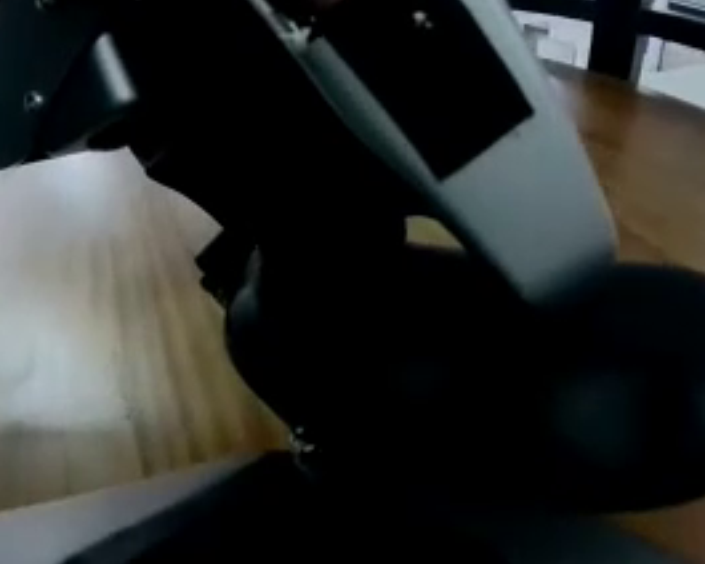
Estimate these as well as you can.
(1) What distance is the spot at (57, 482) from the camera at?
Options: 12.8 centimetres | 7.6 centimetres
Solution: 12.8 centimetres
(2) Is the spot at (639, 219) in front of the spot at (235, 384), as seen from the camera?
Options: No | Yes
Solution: No
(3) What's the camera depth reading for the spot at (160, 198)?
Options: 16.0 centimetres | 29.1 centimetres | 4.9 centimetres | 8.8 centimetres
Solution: 29.1 centimetres
